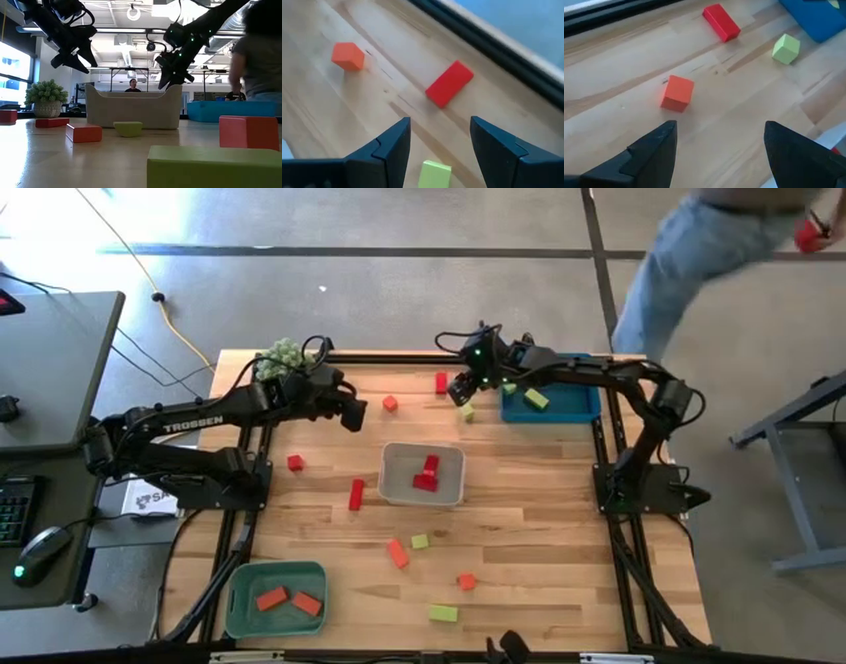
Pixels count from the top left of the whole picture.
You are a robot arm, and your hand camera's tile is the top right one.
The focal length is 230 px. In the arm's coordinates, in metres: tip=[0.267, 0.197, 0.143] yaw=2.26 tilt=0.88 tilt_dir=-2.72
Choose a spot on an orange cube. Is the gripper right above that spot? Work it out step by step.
Orange cube: pixel (679, 94)
Spot straight below the gripper: (670, 177)
Offset right in the picture ≈ -0.001 m
Offset up in the picture ≈ 0.085 m
Picture right, in the arm's axes = (cos(yaw), sin(yaw)) = (cos(2.26), sin(2.26)) = (-0.636, 0.772)
Picture up, in the arm's axes = (-sin(yaw), cos(yaw)) = (-0.772, -0.636)
Move = offset right * picture right + offset up * picture up = -0.001 * (-0.636, 0.772) + 0.085 * (-0.772, -0.636) = (-0.065, -0.055) m
Goal = tip + move = (0.267, 0.197) + (-0.065, -0.055) = (0.202, 0.142) m
Distance to move = sqrt((-0.065)^2 + (-0.055)^2) = 0.085 m
Lined up (within 0.02 m)? 0.085 >= 0.02, so no
